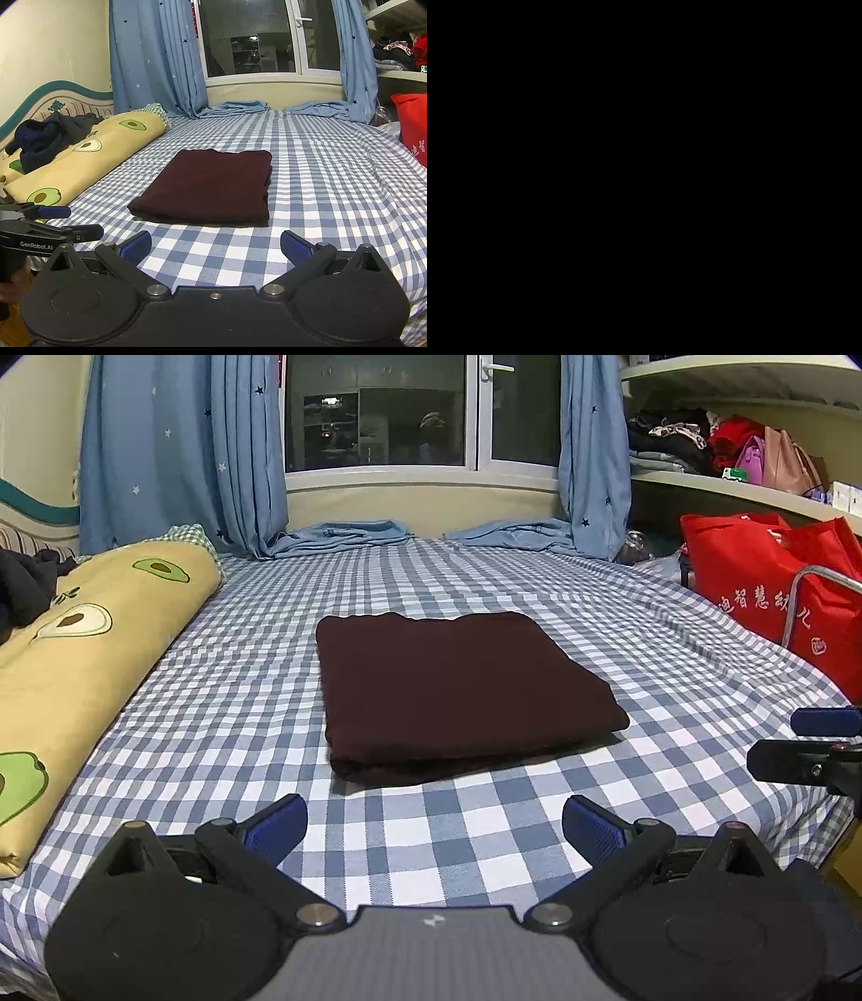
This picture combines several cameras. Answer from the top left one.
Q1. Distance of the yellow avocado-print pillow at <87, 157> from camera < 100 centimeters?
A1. Yes.

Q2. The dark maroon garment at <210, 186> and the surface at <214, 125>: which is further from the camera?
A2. The surface at <214, 125>.

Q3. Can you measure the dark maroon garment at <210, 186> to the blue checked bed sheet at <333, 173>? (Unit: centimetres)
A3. About 35.2 centimeters.

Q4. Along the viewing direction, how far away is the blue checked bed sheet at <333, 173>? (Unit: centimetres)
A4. About 49.2 centimeters.

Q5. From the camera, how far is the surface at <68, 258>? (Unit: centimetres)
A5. About 6.7 centimeters.

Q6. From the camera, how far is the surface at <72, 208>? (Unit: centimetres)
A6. About 49.9 centimeters.

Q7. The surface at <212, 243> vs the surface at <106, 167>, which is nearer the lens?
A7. The surface at <212, 243>.

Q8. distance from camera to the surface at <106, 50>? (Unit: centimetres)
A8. About 139.2 centimeters.

